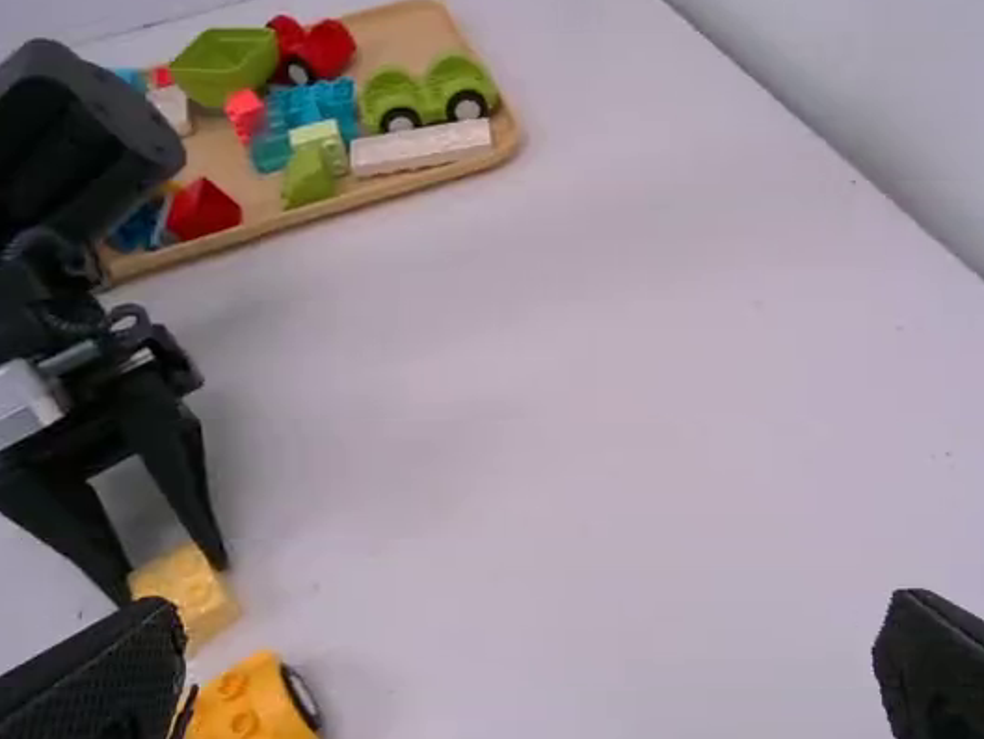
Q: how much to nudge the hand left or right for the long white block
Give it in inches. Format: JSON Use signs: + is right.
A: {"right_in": -3.0}
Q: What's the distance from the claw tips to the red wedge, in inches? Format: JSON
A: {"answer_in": 17.0}
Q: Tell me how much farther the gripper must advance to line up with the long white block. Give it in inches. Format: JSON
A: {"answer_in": 17.2}
